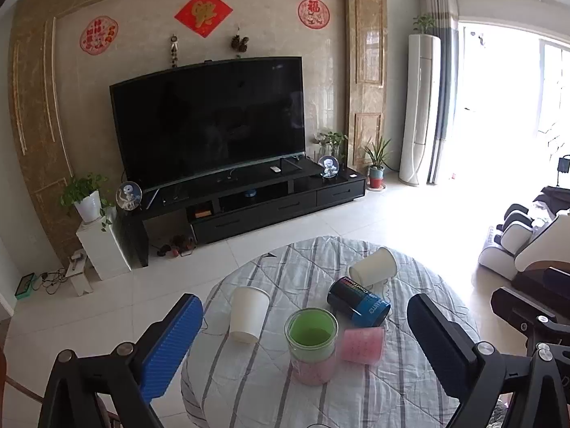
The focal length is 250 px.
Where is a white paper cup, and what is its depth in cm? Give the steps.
Pixel: (374, 267)
Opposite edges: (365, 257), (380, 281)
Span in pixels = √((380 − 365)² + (281 − 257)²) = 28 px
Physical span ≈ 6.0 cm
Depth = focal length × physical span / span in pixels = 250 × 6.0 / 28 = 53.6 cm
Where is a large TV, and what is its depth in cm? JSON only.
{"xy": [212, 119], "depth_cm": 157.8}
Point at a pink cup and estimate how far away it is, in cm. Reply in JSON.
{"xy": [363, 344], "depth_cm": 35.2}
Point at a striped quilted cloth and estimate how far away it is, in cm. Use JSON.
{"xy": [349, 423], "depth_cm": 27.9}
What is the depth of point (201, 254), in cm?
172.9
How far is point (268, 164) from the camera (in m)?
2.04
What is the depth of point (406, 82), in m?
2.35
